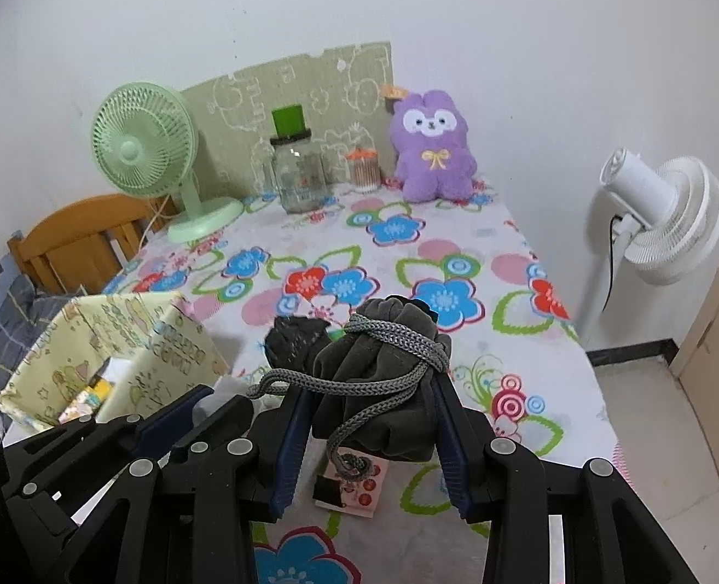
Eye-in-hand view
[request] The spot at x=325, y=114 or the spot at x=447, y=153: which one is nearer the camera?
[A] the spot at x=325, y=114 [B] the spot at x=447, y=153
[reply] B
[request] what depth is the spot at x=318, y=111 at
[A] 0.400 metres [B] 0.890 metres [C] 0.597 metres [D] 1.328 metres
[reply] C
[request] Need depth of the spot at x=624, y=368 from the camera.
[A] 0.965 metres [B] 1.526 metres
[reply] A
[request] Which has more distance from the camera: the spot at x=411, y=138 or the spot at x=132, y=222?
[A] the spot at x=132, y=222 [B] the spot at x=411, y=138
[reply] A
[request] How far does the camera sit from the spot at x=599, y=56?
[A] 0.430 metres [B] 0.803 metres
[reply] A
